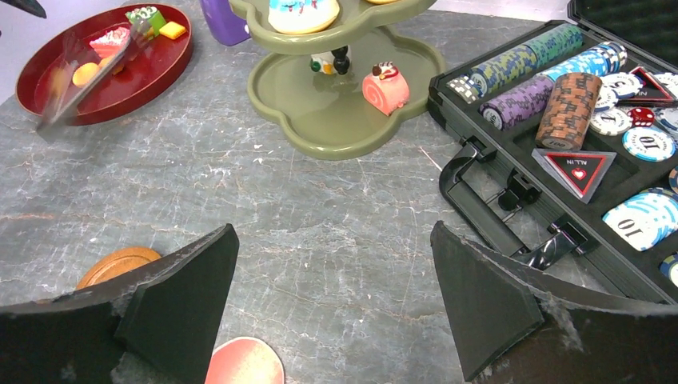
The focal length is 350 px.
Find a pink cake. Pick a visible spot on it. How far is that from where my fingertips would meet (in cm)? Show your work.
Where the fingertips would meet: pixel (333, 232), depth ≈ 15.0 cm
Pink cake: pixel (384, 84), depth ≈ 41.9 cm
Ahead = object depth − fingertip depth = 41.9 − 15.0 = 26.9 cm
Right of the fingertips ≈ 5.9 cm
Down from the fingertips ≈ -14.9 cm
Distance = √(ahead² + right² + down²) = √(26.9² + 5.9² + (-14.9)²) = 31.3 cm
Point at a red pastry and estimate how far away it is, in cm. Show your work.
Position in the image: (106, 44)
Edge pixels: (96, 52), (129, 32)
Apparent size = √((129 − 96)² + (52 − 32)²) = 39 px
Actual size ≈ 6.9 cm
Depth = focal length × actual size / apparent size = 350 × 6.9 / 39 = 61.9 cm
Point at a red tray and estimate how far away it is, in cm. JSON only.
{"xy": [130, 88], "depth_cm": 56.0}
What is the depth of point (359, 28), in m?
0.32
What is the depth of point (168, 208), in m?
0.42
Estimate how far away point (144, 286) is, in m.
0.08
